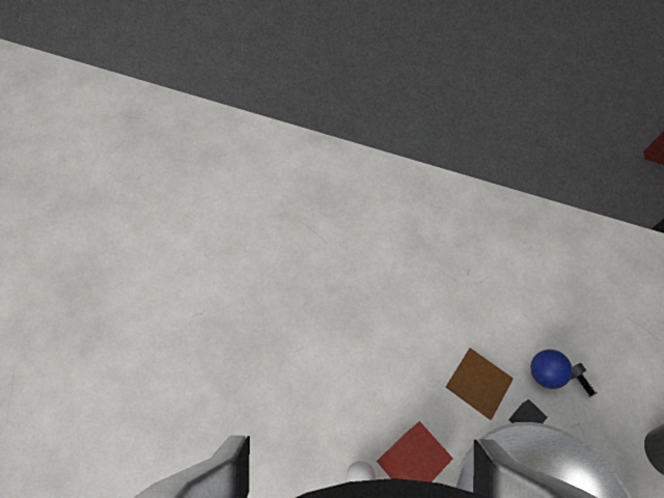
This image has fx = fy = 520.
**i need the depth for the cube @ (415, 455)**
44.4 cm.

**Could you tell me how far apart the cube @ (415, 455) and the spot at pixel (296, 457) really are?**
Just about 10.7 cm.

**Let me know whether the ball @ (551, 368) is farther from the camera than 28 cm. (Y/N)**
Y

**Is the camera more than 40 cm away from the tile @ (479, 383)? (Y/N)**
Y

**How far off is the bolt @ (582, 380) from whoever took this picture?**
The bolt @ (582, 380) sits about 54.0 cm away.

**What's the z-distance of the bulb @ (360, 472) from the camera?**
I'd estimate 44.5 cm.

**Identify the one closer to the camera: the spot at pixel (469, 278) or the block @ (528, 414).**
I'd say the block @ (528, 414).

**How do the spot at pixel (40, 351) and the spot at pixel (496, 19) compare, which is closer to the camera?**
The spot at pixel (40, 351) sits closer.

